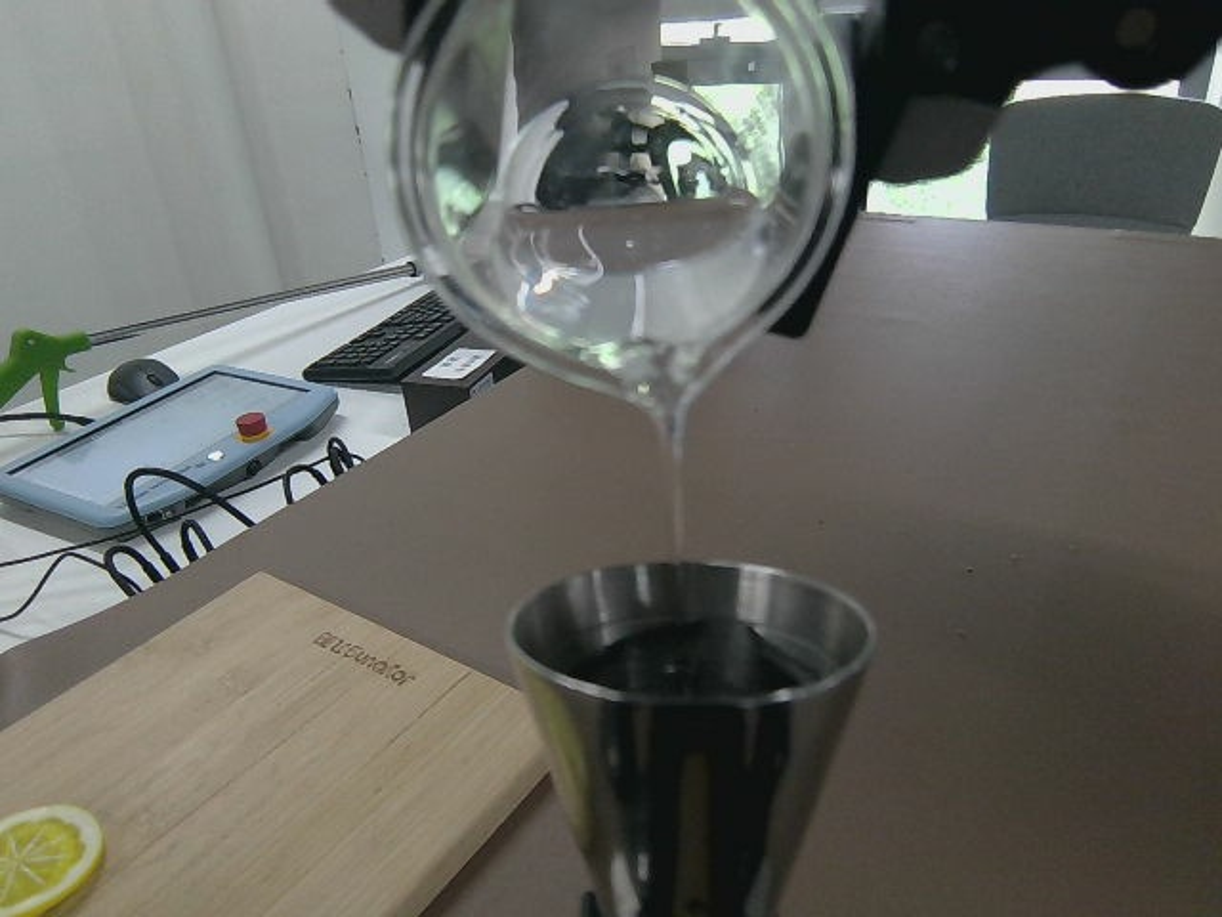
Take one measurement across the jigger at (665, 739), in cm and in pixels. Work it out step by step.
Physical size ≈ 3.4 cm
Edges: (545, 739), (837, 739)
Size in the image = 837 − 545 = 292 px
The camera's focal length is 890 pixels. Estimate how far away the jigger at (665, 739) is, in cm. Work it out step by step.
Distance from the camera = focal length × physical size / size in the image = 890 × 3.4 / 292 = 10.4 cm
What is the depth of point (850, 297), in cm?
95.1
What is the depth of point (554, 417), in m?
0.738
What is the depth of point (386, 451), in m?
0.701
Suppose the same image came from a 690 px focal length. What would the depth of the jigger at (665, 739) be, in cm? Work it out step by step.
Distance from the camera = focal length × physical size / size in the image = 690 × 3.4 / 292 = 8.0 cm
